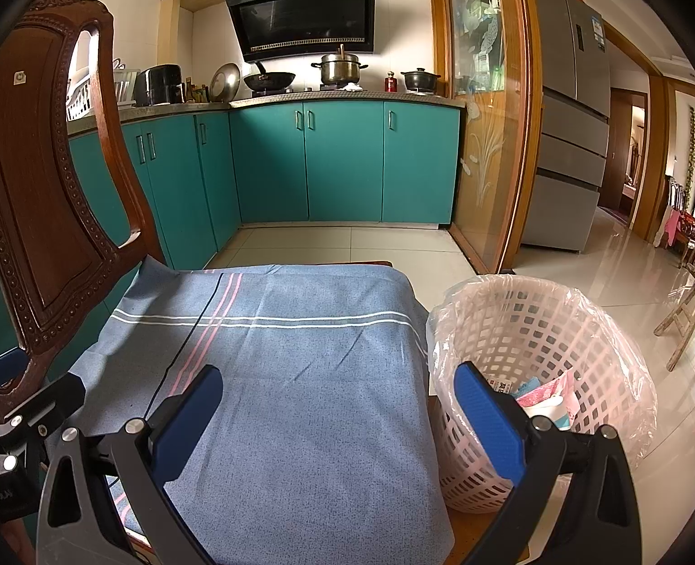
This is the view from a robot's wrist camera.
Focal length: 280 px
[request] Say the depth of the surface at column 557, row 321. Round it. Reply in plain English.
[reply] 0.30 m, roughly.
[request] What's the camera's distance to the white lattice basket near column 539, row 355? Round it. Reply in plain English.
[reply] Approximately 0.33 m.
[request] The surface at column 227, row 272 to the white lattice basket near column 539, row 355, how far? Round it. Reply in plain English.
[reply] It comes to 0.49 m.
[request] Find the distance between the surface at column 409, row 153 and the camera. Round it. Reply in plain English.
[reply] 1.38 m.
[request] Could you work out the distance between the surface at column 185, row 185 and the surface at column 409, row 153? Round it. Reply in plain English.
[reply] Around 1.12 m.
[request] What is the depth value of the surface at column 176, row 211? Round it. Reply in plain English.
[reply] About 0.93 m from the camera.
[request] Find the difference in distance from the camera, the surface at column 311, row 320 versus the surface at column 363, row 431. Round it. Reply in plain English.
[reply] It's 0.12 m deeper.
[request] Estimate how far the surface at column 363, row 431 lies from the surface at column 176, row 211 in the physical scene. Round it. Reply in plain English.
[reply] About 1.07 m.
